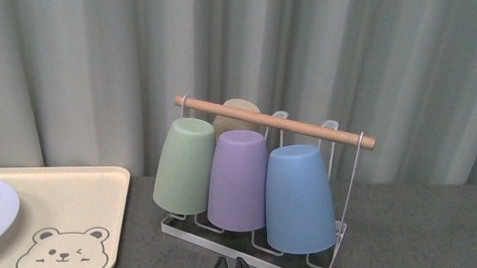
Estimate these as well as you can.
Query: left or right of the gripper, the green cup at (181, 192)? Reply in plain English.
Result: Horizontally, the green cup at (181, 192) is offset from the gripper to the left.
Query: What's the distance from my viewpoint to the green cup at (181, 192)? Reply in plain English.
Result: The camera's distance to the green cup at (181, 192) comes out to 50 cm.
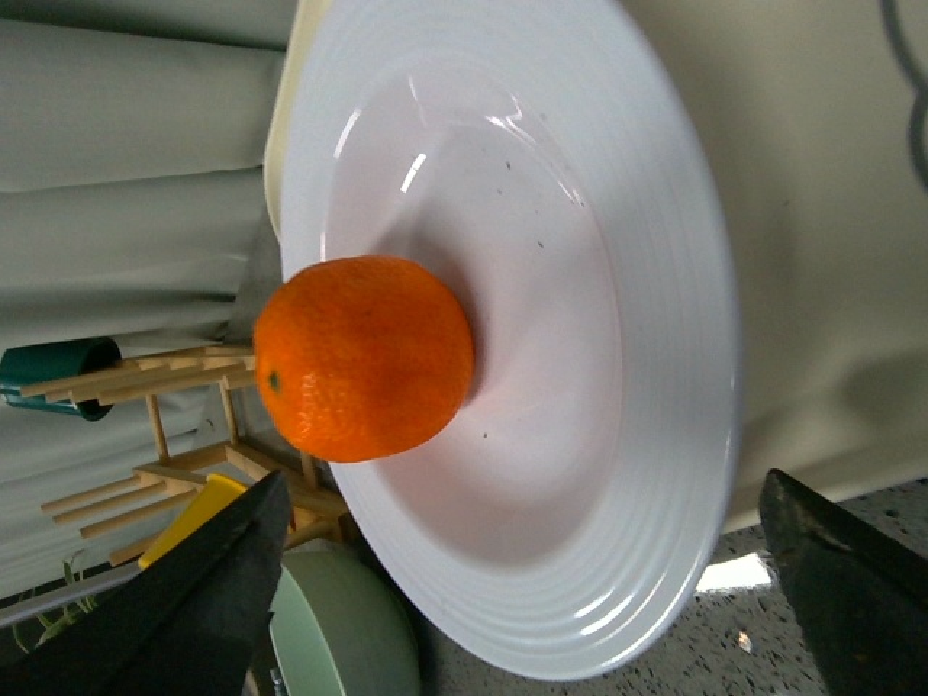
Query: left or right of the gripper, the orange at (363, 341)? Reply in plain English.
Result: Horizontally, the orange at (363, 341) is offset from the gripper to the left.
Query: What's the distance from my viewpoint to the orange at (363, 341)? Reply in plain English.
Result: The camera's distance to the orange at (363, 341) comes out to 18 cm.
